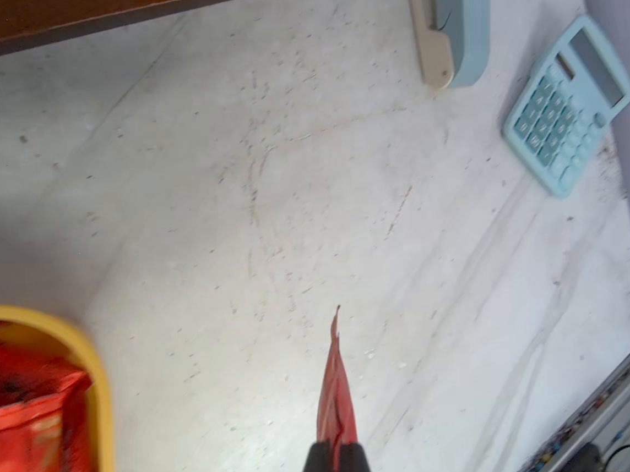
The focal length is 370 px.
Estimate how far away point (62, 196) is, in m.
0.228
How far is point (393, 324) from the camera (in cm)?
33.6
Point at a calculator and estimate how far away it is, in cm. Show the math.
Location: (579, 88)
Endpoints: (527, 166), (609, 42)
Size in the image = √((609 - 527)² + (166 - 42)²) = 149 px
True size ≈ 15.6 cm
Distance from the camera = focal length × true size / size in the image = 370 × 15.6 / 149 = 38.7 cm
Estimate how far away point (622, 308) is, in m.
0.499
